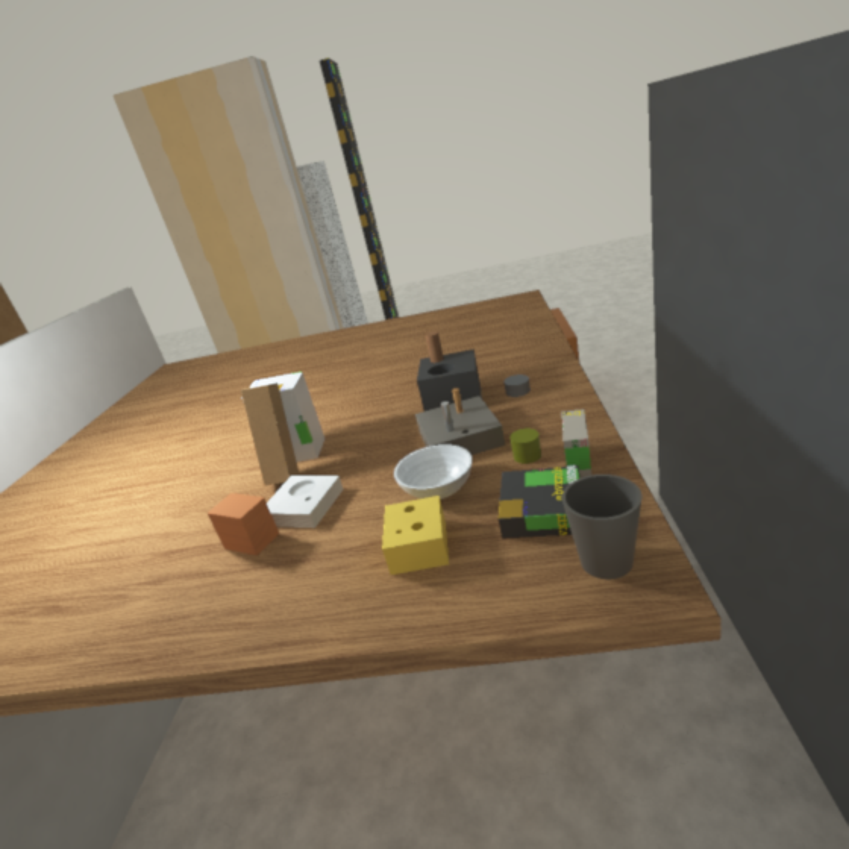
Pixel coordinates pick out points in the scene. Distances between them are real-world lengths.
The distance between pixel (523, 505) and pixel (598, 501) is 87 millimetres.
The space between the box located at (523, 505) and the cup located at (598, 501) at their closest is 16 millimetres.
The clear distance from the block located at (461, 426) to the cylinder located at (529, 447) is 28 millimetres.
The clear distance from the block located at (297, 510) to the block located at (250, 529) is 9 millimetres.
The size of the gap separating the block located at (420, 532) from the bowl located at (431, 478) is 19 millimetres.
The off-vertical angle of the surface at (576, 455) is 0 degrees.
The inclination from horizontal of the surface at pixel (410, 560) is 90 degrees.
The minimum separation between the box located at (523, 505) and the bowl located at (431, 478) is 40 millimetres.
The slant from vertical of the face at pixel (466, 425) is 89 degrees.
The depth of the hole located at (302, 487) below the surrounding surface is 7 millimetres.
